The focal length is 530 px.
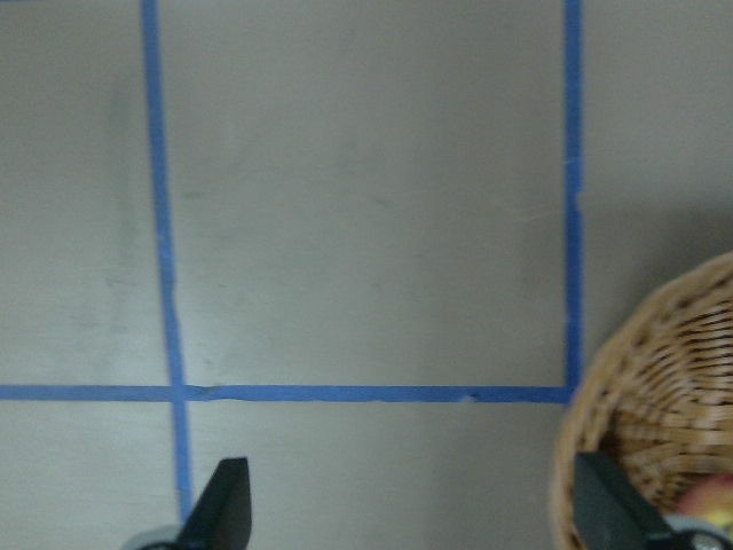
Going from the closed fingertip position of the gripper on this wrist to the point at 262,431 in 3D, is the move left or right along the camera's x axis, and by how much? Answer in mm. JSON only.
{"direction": "left", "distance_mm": 77}

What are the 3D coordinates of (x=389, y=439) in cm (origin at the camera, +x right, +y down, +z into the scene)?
(1.3, 10.0, 32.6)

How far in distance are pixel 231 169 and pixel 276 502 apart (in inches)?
8.17

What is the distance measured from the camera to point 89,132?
0.315 meters

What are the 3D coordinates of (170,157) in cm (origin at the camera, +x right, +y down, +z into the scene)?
(-11.7, -6.9, 31.4)

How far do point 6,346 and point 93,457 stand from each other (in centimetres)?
8.9

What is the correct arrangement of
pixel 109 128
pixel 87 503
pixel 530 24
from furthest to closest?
1. pixel 87 503
2. pixel 109 128
3. pixel 530 24

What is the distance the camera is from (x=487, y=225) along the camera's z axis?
12.09 inches

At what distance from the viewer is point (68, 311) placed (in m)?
0.329

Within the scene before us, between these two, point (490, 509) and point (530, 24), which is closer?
point (530, 24)

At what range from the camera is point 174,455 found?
1.100ft

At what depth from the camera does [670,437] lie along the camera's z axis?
0.301m

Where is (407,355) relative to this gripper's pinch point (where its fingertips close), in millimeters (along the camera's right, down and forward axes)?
(11, -9, 159)

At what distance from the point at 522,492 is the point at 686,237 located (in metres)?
0.177

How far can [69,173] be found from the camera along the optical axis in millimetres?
319

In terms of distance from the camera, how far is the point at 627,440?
30.3 centimetres

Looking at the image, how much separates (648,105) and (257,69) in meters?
0.221

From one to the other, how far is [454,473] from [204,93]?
27.1 centimetres

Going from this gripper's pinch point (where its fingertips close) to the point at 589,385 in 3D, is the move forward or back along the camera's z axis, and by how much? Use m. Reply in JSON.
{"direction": "forward", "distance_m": 0.117}

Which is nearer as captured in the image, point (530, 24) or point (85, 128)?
point (530, 24)

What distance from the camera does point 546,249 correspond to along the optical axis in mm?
307

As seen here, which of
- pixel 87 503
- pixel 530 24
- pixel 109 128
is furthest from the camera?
pixel 87 503

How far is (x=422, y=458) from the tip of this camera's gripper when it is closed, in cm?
17.6

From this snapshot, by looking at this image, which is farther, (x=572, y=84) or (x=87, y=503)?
(x=87, y=503)

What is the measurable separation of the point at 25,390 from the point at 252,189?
0.639ft

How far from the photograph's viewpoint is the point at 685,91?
0.293 metres

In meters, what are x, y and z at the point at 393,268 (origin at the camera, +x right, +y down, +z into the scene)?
(0.014, -0.004, 0.313)
